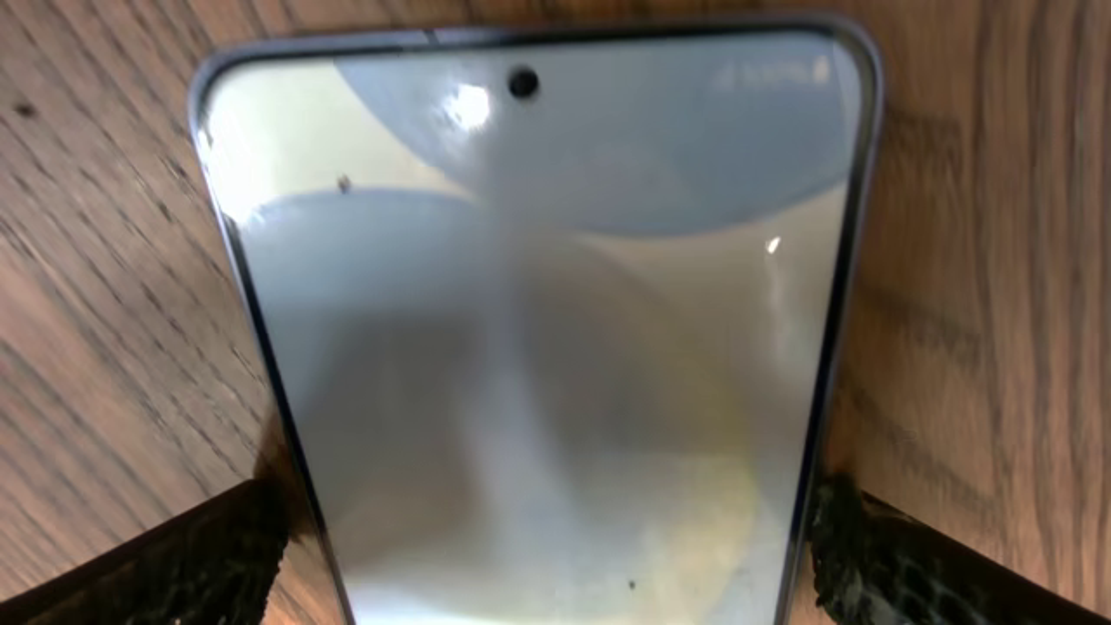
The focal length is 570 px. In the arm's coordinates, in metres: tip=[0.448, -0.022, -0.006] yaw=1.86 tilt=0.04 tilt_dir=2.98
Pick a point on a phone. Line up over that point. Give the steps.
Phone: at (540, 313)
Going straight down, the gripper lands at: (551, 513)
Offset right in the picture: about -0.001 m
Offset up in the picture: about 0.041 m
Picture right, in the arm's axes = (cos(yaw), sin(yaw)) = (cos(1.86), sin(1.86)) = (-0.285, 0.958)
Picture up, in the arm's axes = (-sin(yaw), cos(yaw)) = (-0.958, -0.285)
Move = offset right * picture right + offset up * picture up = -0.001 * (-0.285, 0.958) + 0.041 * (-0.958, -0.285) = (-0.039, -0.013) m
Goal = tip + move = (0.448, -0.022) + (-0.039, -0.013) = (0.409, -0.035) m
Length of the move = sqrt((-0.039)^2 + (-0.013)^2) = 0.041 m
Lined up already (within 0.02 m)? 0.041 >= 0.02, so no
